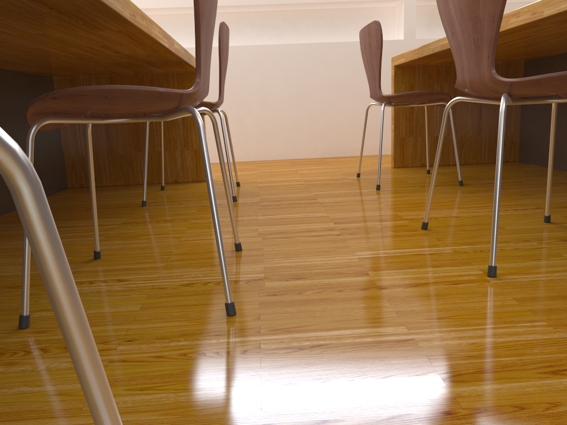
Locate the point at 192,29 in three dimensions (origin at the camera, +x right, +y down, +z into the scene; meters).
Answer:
(-0.65, -1.31, 3.53)

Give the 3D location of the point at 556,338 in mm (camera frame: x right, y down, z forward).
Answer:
(407, 189, 733)

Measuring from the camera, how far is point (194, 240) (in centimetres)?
139

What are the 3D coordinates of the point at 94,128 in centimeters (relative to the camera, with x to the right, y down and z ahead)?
(-96, -43, 249)

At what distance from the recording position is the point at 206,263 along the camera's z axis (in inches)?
46.2

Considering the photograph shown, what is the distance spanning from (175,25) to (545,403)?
350 cm

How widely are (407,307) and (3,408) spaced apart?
2.07ft

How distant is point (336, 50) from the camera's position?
3.40 metres

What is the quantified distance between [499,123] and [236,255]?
0.67 meters

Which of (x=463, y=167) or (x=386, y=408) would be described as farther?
(x=463, y=167)

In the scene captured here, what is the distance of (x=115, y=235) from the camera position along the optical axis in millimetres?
1492

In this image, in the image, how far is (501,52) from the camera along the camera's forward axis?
2.18 m

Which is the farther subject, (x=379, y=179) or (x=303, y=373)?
(x=379, y=179)

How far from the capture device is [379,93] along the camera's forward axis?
2131 millimetres

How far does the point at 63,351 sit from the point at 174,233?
74cm

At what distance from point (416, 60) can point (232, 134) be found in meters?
1.51

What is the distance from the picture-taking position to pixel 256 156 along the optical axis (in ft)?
11.5

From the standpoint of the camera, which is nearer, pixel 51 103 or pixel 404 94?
pixel 51 103

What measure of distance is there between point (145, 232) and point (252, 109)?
2.09 meters

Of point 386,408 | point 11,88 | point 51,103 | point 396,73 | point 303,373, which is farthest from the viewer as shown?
point 396,73

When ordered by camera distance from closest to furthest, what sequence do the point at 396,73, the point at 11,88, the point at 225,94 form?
the point at 11,88, the point at 396,73, the point at 225,94

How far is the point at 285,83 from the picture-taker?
3.43 m

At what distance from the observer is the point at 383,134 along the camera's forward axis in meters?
3.54
